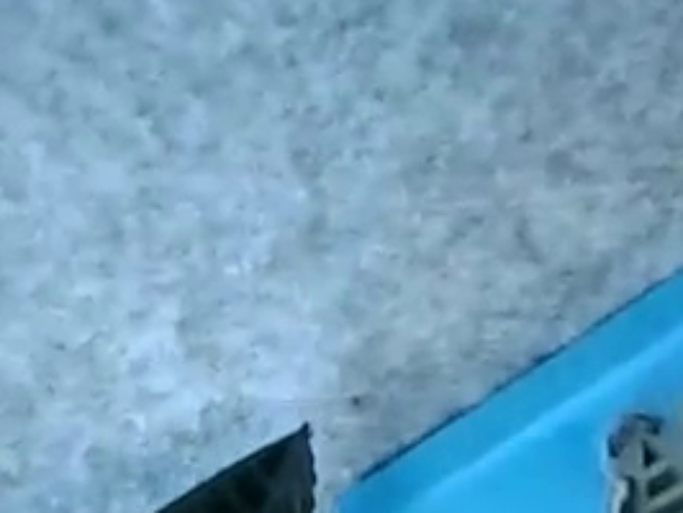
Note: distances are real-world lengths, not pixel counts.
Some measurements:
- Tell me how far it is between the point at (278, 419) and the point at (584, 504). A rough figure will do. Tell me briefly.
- Roughly 4 centimeters.
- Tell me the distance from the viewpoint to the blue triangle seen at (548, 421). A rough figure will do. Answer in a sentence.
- It's about 12 centimeters away.
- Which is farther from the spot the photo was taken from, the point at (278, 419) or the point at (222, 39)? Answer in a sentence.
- The point at (278, 419) is farther.
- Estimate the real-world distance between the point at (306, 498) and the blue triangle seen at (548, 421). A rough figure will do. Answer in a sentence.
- The distance is about 3 centimeters.
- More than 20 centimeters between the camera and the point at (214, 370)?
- No.
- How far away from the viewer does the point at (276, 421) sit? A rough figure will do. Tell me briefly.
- Approximately 12 centimeters.
